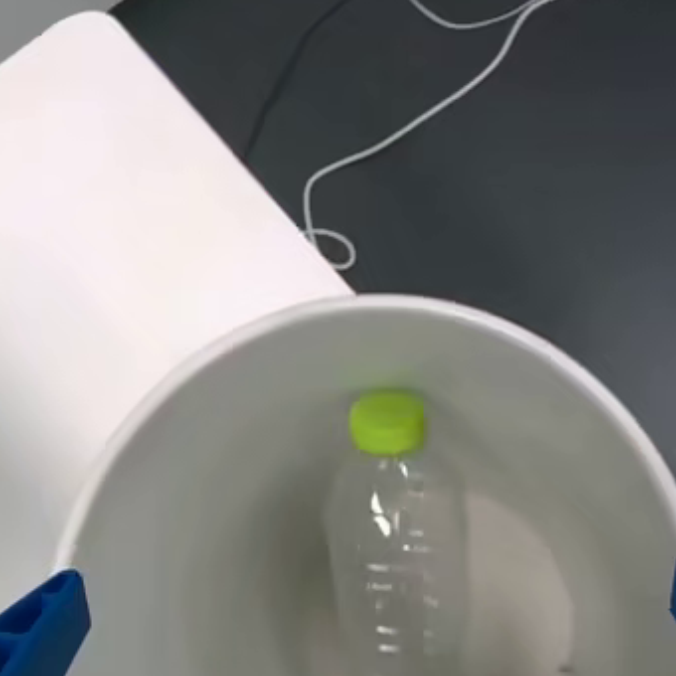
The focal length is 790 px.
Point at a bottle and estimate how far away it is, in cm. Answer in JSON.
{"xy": [392, 523], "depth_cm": 32.7}
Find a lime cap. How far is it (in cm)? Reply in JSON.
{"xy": [386, 422], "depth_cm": 31.4}
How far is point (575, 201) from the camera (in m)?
1.333
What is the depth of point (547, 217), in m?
1.332
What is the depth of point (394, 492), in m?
0.325
